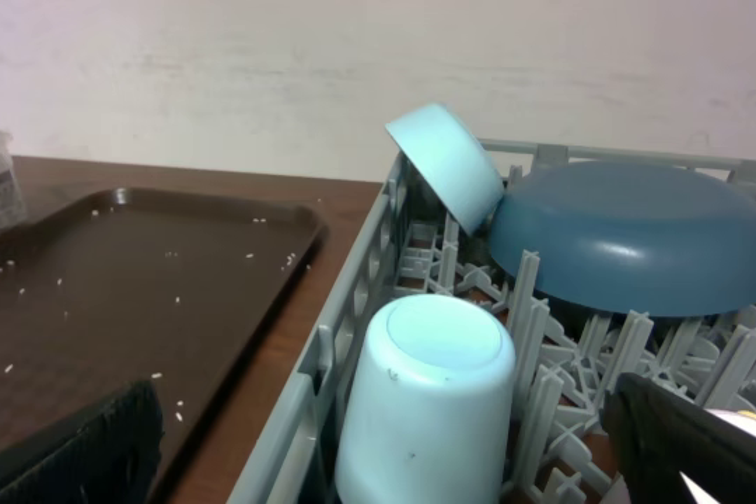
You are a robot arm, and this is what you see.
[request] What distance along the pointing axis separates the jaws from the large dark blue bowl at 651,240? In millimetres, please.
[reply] ~186 millimetres.
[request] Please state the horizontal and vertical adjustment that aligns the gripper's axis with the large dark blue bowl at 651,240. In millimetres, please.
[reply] 170 millimetres to the right, 39 millimetres down.
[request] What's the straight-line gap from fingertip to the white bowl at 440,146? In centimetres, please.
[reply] ~27 centimetres.
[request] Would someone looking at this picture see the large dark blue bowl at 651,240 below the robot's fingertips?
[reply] No.
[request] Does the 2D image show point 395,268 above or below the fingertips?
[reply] Above.
